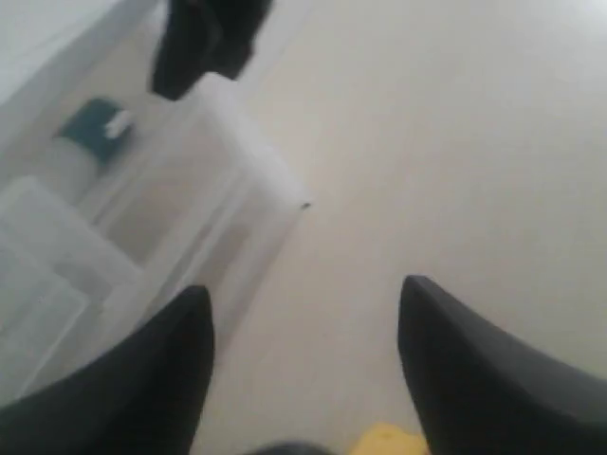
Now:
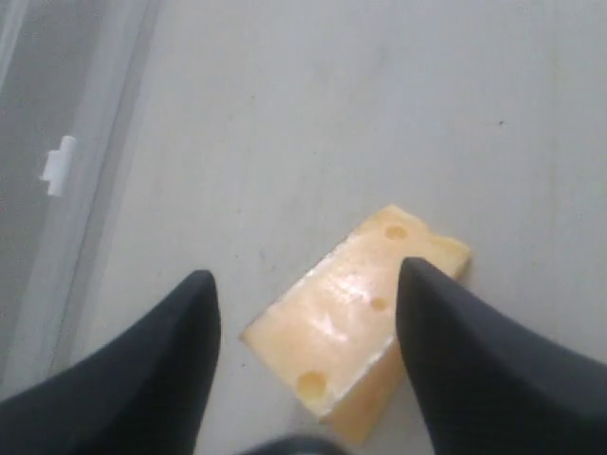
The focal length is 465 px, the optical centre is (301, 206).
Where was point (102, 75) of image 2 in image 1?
[229, 278]
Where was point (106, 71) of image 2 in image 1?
[232, 276]
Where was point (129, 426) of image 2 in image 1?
on the gripper
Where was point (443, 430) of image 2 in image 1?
on the gripper
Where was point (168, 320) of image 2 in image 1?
on the gripper
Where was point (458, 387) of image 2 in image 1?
on the gripper
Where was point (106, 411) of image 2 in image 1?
on the gripper
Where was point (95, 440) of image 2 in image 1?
on the gripper
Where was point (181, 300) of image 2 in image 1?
on the gripper
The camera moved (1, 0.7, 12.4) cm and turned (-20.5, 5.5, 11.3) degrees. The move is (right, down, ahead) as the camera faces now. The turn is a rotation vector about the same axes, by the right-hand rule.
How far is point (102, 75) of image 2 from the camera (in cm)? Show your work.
Same point in image 1: (229, 278)
Lens distortion: small
Corrected for the turn = (229, 278) rotated by (20.5, -5.5, -11.3) degrees = (181, 128)
Disparity in x = 181 − 102 = 79 px
Pixels from centre = 181 − 301 = -120 px
Depth = (focal length × move right − pixels from centre × move ahead) / disparity = (465 × 1 − (-120) × 12.4) / 79 = (465 − (-1488)) / 79 = 1953 / 79 = 24.7 cm
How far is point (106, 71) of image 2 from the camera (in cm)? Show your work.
Same point in image 1: (232, 276)
Lens distortion: small
Corrected for the turn = (232, 276) rotated by (20.5, -5.5, -11.3) degrees = (184, 126)
Disparity in x = 184 − 106 = 78 px
Pixels from centre = 184 − 301 = -117 px
Depth = (focal length × move right − pixels from centre × move ahead) / disparity = (465 × 1 − (-117) × 12.4) / 78 = (465 − (-1450.8)) / 78 = 1915.8 / 78 = 24.6 cm
